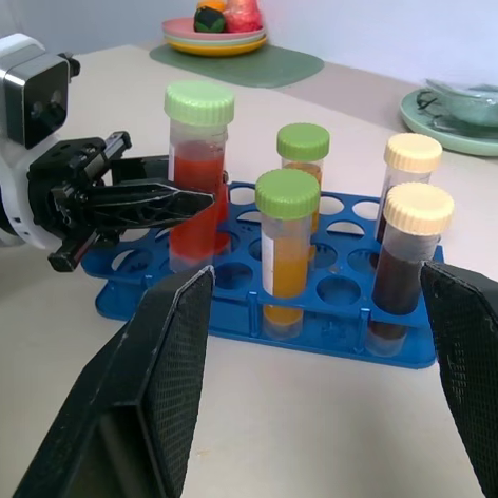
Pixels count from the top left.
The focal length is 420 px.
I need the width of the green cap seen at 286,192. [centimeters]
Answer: around 3.3 centimeters
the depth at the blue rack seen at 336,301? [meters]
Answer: around 0.269 meters
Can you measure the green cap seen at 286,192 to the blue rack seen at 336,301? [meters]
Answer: around 0.086 meters
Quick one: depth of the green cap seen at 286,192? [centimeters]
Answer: around 22.0 centimeters
